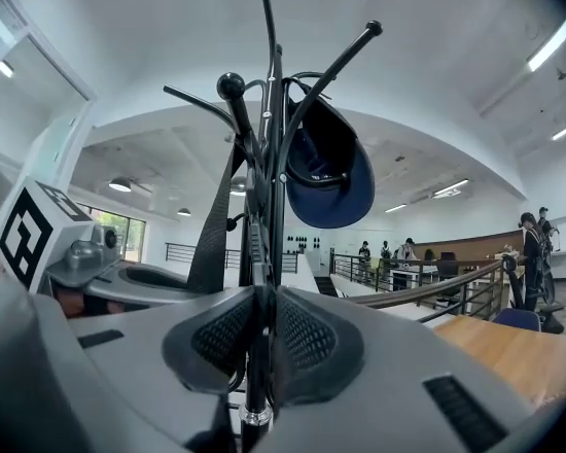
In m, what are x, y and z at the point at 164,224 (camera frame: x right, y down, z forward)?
(-4.620, 0.012, 5.099)

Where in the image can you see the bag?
(327, 175)

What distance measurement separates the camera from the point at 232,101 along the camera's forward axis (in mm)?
99

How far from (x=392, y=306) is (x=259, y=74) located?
1792 millimetres

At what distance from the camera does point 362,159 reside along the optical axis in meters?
0.22

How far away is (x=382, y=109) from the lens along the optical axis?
0.87 m

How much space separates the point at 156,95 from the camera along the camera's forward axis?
0.74 metres

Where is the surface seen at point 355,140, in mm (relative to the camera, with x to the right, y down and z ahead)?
(120, -137, 221)

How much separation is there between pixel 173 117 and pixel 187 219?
17.254 ft

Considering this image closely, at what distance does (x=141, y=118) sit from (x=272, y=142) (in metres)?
1.40

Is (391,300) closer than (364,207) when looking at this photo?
No

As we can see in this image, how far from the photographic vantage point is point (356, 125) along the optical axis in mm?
946

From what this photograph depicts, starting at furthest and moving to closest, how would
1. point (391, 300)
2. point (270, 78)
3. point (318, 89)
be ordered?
point (391, 300) > point (270, 78) > point (318, 89)

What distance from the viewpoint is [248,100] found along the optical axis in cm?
78.6

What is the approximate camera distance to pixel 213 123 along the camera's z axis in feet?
3.02

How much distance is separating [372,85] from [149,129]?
190.2 centimetres

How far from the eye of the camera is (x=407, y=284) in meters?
3.01

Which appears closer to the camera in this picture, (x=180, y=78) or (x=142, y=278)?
(x=142, y=278)
